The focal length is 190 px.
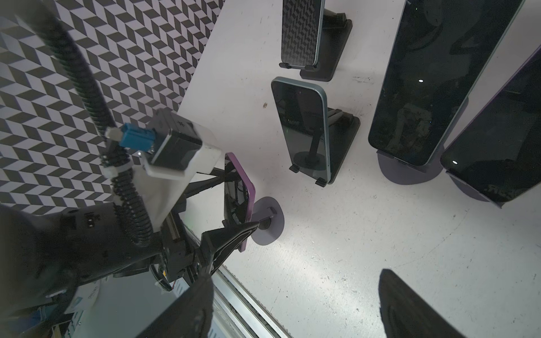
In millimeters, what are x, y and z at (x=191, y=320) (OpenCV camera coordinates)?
(-37, 50, 70)

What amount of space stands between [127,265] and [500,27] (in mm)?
323

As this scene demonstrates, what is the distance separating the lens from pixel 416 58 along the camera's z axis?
0.537ft

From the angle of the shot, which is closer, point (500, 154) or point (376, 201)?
point (500, 154)

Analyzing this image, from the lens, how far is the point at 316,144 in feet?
0.79

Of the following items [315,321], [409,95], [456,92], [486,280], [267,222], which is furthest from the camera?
[267,222]

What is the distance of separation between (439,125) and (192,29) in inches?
26.23

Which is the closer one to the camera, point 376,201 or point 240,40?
point 376,201

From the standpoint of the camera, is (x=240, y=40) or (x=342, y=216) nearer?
(x=342, y=216)

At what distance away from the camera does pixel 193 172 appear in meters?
0.15

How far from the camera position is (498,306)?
0.20 meters

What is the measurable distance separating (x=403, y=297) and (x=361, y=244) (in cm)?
22.2

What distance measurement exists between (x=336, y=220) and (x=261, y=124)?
9.75 inches

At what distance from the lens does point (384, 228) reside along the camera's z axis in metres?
0.27

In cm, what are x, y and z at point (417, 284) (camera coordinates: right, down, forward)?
(16.4, 12.8, 24.0)

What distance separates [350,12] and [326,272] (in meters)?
0.45

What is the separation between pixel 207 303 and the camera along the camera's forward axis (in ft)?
0.27

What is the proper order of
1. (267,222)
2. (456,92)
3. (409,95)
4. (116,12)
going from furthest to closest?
(116,12), (267,222), (409,95), (456,92)

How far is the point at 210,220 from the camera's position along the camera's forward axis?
43.1 cm

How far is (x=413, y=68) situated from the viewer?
0.17 meters

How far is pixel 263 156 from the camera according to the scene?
394 millimetres

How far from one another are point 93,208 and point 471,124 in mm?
342

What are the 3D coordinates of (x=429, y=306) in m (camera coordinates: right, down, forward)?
(0.049, 0.042, 0.065)
